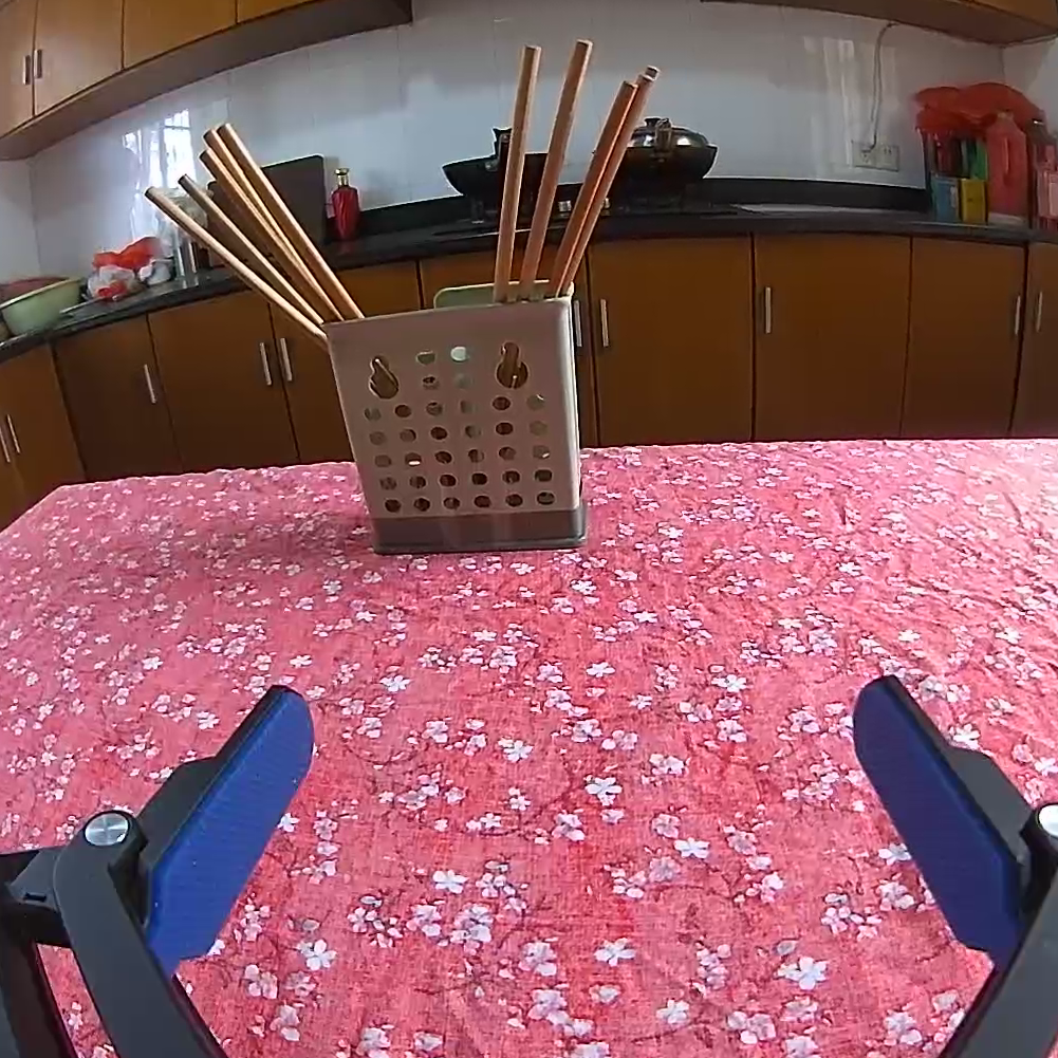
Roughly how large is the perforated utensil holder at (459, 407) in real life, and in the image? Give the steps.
True size ≈ 12.9 cm
Edges: (350, 437), (578, 422)
Size in the image = √((578 − 350)² + (437 − 422)²) = 228 px
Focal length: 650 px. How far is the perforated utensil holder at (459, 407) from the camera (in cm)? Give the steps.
Distance = focal length × true size / size in the image = 650 × 12.9 / 228 = 36.8 cm
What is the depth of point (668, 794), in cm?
21.4
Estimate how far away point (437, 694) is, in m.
0.268
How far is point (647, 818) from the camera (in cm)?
20.6
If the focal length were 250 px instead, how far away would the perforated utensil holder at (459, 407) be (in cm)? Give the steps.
Distance = focal length × true size / size in the image = 250 × 12.9 / 228 = 14.1 cm
